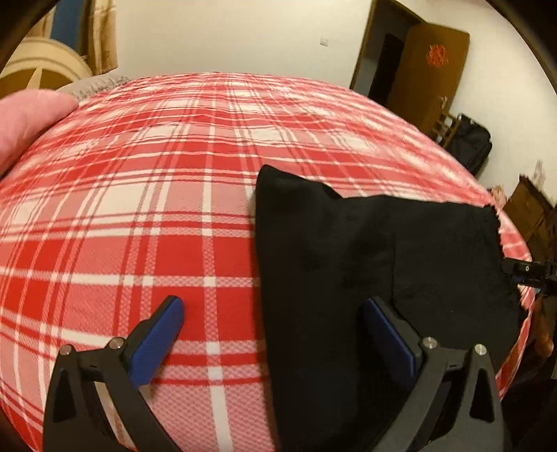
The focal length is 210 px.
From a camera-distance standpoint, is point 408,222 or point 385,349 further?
point 408,222

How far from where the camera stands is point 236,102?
375 millimetres

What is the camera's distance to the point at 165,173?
0.18 m

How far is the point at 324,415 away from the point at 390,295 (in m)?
0.08

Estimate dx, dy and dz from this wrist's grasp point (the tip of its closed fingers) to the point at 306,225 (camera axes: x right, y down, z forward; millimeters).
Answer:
(23, -43, 6)

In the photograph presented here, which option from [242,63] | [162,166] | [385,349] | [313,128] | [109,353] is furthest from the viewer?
[242,63]

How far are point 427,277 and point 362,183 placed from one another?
0.442 feet

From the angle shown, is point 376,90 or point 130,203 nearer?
point 130,203

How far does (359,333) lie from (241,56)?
6.601 ft

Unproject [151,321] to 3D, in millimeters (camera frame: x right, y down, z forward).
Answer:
(-55, 38, 80)

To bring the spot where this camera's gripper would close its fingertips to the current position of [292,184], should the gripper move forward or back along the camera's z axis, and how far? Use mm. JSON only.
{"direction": "forward", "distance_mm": 26}

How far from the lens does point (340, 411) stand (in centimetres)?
7.2

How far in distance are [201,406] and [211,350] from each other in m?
0.03

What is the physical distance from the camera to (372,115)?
1.764ft

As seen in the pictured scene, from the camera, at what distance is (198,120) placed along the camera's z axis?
0.900 feet

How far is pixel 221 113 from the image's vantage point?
1.015ft

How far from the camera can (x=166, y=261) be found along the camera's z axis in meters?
0.12

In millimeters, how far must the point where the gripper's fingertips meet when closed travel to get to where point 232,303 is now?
27

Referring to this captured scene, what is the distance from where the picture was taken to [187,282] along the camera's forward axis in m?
0.12

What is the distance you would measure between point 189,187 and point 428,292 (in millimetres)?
203

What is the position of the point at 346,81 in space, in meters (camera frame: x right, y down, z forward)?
(0.776, -1.635, 1.678)

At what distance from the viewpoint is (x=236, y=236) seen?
0.480 ft

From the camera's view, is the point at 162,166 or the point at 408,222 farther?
the point at 162,166

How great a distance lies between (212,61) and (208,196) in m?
1.85

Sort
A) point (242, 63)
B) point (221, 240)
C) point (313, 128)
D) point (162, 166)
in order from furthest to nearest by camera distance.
point (242, 63) > point (313, 128) > point (162, 166) > point (221, 240)

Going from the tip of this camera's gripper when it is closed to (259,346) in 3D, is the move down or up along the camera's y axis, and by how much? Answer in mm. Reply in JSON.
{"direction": "down", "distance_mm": 23}

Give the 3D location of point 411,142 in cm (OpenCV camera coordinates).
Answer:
(37.3, -25.6, 43.6)
